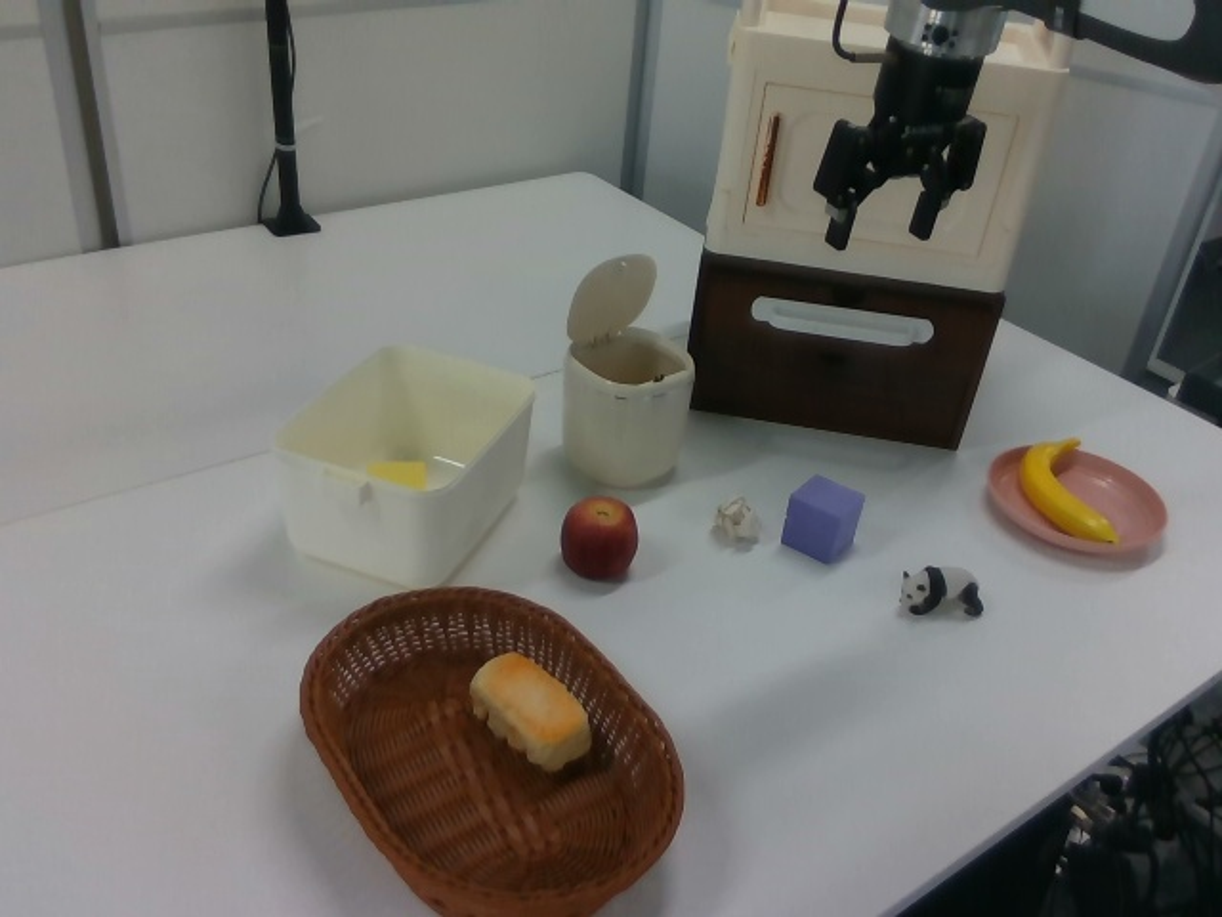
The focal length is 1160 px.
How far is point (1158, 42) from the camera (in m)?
0.637
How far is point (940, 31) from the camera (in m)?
0.852
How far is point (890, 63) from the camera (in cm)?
89.7
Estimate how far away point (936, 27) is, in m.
0.852
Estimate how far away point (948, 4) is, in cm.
73.9
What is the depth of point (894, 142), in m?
0.923
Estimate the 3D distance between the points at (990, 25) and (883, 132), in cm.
10.8
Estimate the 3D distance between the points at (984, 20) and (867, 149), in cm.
13.1
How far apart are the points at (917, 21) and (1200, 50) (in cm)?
27.3
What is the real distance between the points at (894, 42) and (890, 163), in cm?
9.2
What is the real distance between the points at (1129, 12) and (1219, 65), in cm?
5.8
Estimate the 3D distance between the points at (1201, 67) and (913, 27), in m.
0.276
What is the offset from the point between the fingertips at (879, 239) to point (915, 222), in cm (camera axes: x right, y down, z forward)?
3.6, -1.9, 1.9
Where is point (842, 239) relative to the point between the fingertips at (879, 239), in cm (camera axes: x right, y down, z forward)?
-3.8, 0.6, -3.3
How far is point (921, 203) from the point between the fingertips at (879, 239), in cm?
5.1
